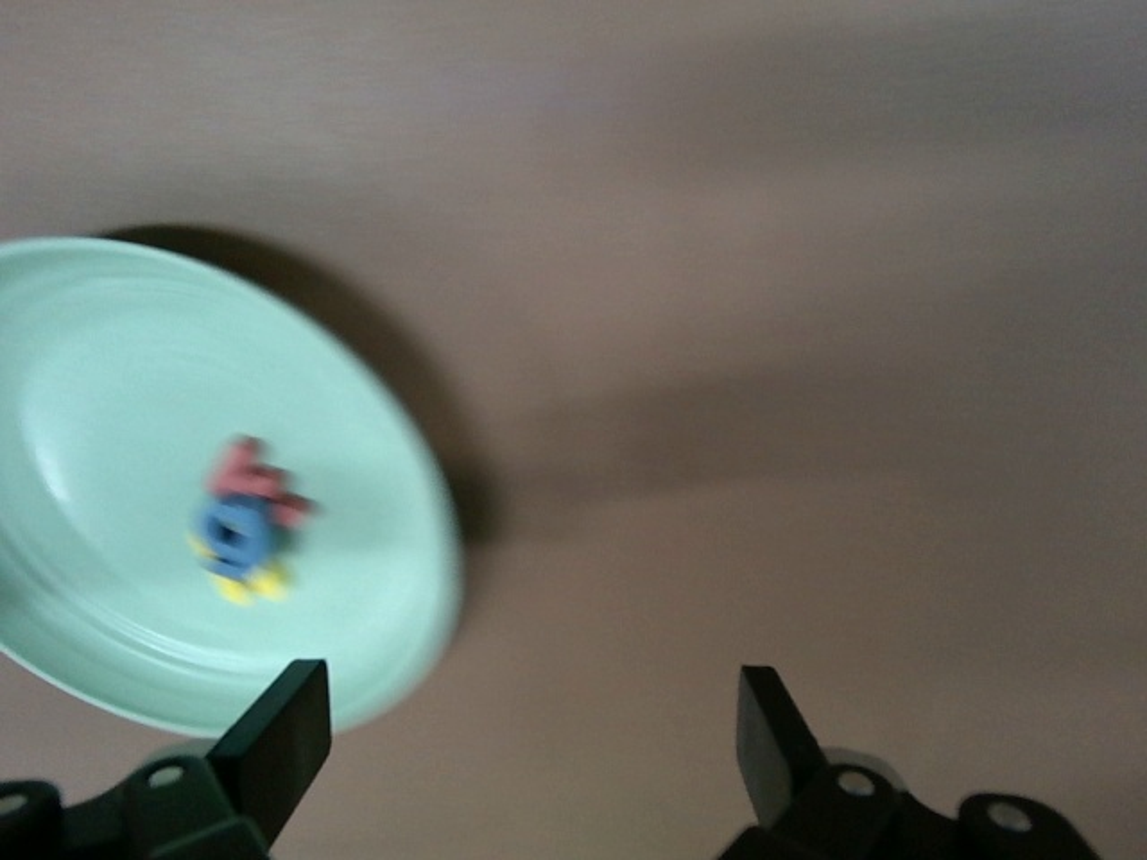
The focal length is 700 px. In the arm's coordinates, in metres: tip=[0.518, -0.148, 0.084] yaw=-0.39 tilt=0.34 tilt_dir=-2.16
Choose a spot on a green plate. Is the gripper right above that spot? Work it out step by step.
Green plate: at (146, 357)
Where the gripper would land: (567, 505)
Error right in the picture ≈ -0.140 m
Error up in the picture ≈ 0.056 m
Picture right, in the arm's axes = (cos(yaw), sin(yaw)) = (cos(-0.39), sin(-0.39)) = (0.925, -0.380)
Picture up, in the arm's axes = (-sin(yaw), cos(yaw)) = (0.380, 0.925)
Move = error right × picture right + error up × picture up = -0.140 × (0.925, -0.380) + 0.056 × (0.380, 0.925) = (-0.108, 0.105) m
New position = tip + move = (0.518, -0.148) + (-0.108, 0.105) = (0.410, -0.043) m
Distance to move = √((-0.108)² + 0.105²) = 0.151 m
Lined up (within 0.02 m)? 0.151 ≥ 0.02, so no
